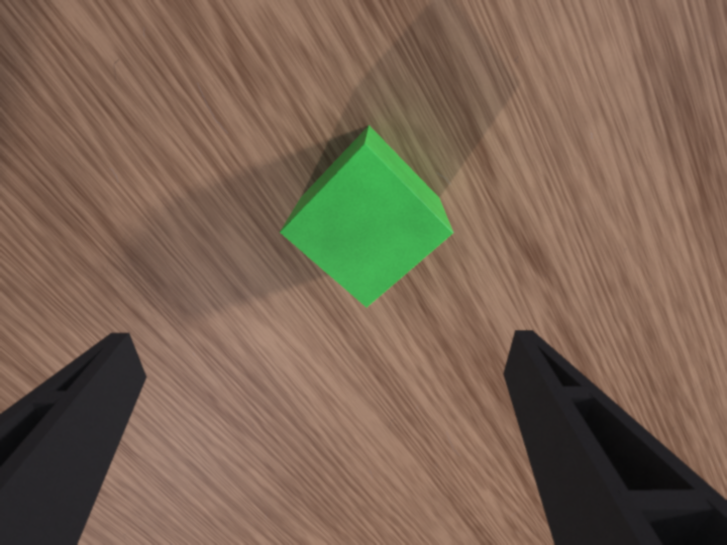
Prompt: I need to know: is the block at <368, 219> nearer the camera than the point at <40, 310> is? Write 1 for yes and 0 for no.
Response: 1

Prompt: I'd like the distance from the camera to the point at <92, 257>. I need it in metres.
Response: 0.230 metres

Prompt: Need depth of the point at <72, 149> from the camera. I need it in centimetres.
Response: 20.5 centimetres

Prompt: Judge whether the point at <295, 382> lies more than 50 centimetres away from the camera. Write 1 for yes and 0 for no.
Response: 0

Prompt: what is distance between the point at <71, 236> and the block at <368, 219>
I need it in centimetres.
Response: 16.4 centimetres

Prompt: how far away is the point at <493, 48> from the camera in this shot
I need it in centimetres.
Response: 17.9 centimetres

